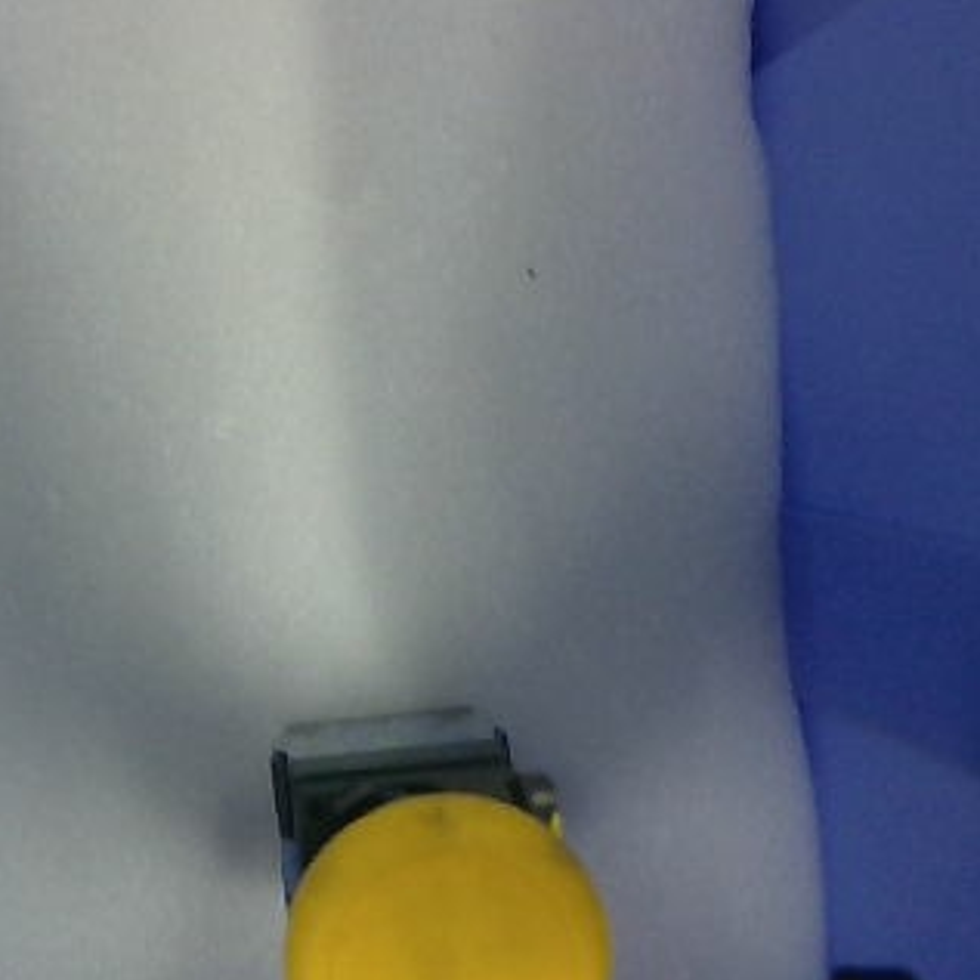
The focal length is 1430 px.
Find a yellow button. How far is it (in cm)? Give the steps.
Pixel: (449, 947)
Endpoints: (285, 956), (610, 956)
Apparent size = 610 - 285 = 325 px
True size: about 3.8 cm
Depth = focal length * true size / apparent size = 1430 * 3.8 / 325 = 16.7 cm
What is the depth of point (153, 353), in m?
0.237
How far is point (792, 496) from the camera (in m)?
0.237
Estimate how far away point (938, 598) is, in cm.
19.3
